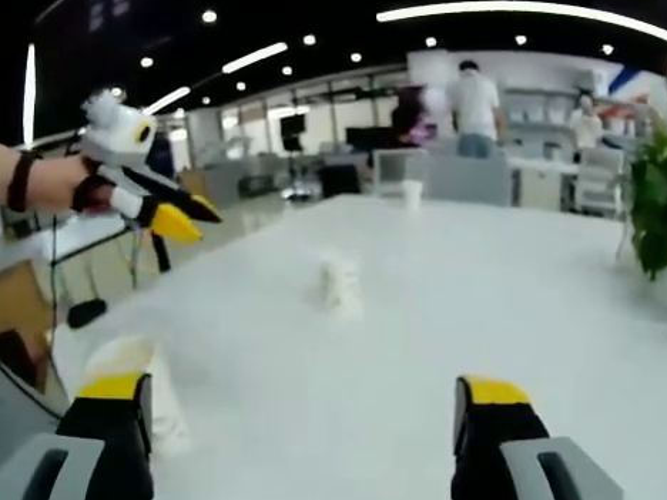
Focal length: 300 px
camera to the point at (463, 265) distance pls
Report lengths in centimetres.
Approximately 57.0 cm.
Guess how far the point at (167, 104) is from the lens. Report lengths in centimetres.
Roughly 458.7 cm from the viewpoint.
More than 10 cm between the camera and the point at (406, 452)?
yes
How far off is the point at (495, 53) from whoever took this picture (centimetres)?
I'd estimate 358.9 cm.
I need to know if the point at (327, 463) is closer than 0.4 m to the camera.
yes
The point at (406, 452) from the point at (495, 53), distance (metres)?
5.387 m or so.
